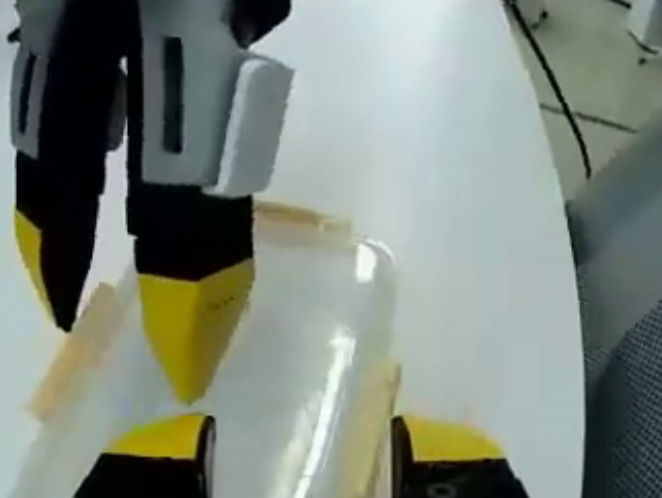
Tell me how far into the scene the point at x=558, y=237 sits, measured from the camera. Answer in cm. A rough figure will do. 28 cm
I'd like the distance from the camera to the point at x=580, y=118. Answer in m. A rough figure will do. 1.84 m
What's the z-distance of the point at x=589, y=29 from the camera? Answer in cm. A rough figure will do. 262 cm
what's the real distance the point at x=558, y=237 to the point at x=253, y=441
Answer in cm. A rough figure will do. 23 cm
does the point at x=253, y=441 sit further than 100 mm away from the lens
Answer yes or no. yes
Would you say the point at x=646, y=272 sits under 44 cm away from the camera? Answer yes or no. yes
